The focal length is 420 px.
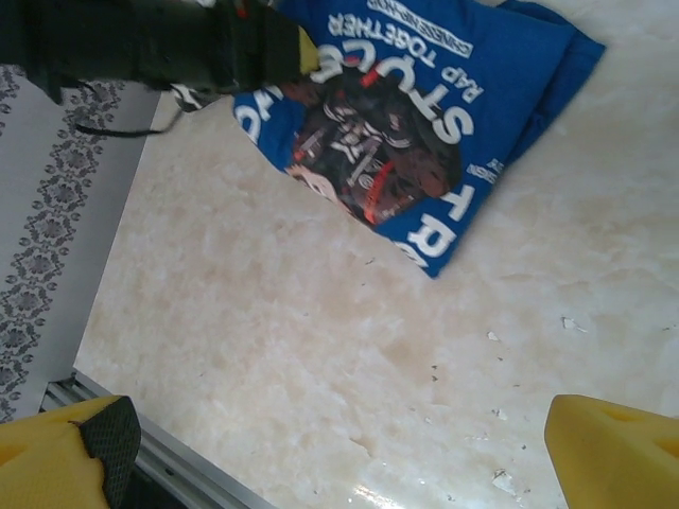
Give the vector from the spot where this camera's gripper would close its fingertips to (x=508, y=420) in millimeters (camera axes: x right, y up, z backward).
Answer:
(116, -76, -192)

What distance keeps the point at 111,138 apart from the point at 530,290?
71.2cm

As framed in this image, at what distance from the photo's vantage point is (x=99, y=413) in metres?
0.08

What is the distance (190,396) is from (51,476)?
0.44 meters

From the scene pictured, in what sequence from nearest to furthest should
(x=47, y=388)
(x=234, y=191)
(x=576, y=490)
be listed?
(x=576, y=490) < (x=234, y=191) < (x=47, y=388)

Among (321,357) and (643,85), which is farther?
(321,357)

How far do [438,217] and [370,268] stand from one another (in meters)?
0.09

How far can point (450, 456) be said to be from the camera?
0.30 metres

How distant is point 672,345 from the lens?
246 mm

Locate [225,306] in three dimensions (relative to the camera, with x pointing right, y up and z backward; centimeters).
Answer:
(-13.1, -5.5, -47.9)

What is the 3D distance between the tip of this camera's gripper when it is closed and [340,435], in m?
0.29

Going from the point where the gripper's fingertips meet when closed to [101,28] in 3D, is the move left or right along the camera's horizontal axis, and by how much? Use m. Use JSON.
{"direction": "left", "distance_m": 0.143}

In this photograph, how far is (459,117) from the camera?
0.33m

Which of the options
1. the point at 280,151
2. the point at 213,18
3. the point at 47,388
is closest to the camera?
the point at 213,18

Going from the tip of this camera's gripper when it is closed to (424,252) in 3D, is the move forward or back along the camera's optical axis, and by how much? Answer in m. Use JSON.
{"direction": "forward", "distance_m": 0.227}

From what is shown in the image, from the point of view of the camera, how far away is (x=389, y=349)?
0.35 m

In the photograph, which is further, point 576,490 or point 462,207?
point 462,207

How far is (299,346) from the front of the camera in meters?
0.40

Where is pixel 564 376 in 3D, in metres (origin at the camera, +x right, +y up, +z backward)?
(0.148, -0.078, -0.273)

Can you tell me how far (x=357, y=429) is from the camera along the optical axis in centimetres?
34.8

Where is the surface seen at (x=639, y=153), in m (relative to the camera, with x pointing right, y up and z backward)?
(0.203, 0.072, -0.280)

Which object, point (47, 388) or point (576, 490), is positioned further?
point (47, 388)

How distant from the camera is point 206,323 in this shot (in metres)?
0.49

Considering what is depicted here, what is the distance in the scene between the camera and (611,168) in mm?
287

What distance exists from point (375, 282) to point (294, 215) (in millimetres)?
131

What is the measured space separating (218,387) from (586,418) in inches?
16.91
